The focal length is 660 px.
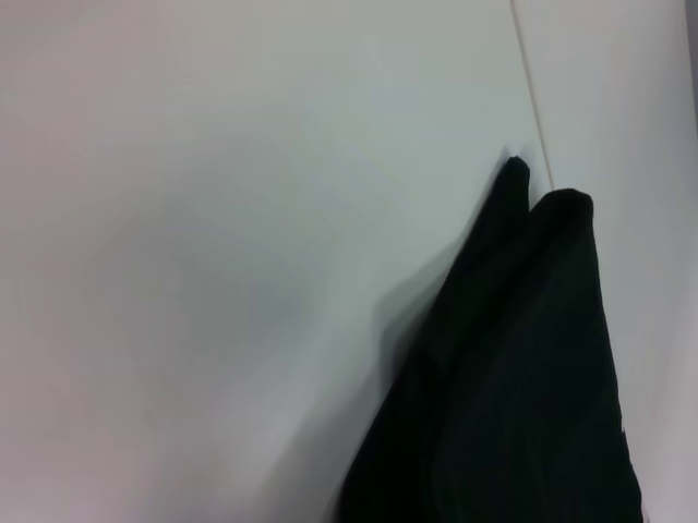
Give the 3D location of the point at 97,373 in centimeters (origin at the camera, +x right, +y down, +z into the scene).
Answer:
(-4.6, 2.0, 12.5)

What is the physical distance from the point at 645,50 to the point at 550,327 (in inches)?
15.38

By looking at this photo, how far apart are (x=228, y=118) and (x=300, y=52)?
0.04 m

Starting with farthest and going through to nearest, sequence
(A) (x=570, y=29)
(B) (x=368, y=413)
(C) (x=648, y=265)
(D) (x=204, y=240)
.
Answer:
(C) (x=648, y=265) > (A) (x=570, y=29) > (B) (x=368, y=413) > (D) (x=204, y=240)

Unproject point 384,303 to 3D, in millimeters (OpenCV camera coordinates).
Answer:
(14, 12, 213)

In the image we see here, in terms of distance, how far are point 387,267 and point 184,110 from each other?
0.09 metres

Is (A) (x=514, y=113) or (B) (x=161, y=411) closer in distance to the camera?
(B) (x=161, y=411)

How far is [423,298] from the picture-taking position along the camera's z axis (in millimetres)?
236

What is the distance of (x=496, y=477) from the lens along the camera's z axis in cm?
25.1

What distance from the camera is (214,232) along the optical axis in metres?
0.15

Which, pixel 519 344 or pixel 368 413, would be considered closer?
pixel 368 413

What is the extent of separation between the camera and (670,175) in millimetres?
673

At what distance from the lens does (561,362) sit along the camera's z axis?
12.13 inches

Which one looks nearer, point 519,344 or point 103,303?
point 103,303

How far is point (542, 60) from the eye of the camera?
0.34m

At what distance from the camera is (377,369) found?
0.21 metres

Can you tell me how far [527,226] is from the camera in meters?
0.30

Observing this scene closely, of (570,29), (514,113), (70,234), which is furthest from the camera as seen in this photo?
(570,29)

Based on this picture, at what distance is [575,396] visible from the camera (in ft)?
1.08

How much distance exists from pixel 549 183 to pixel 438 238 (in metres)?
0.14

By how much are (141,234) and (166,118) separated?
0.03 metres

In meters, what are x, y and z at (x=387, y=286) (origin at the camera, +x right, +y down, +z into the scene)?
(0.015, 0.007, 0.214)
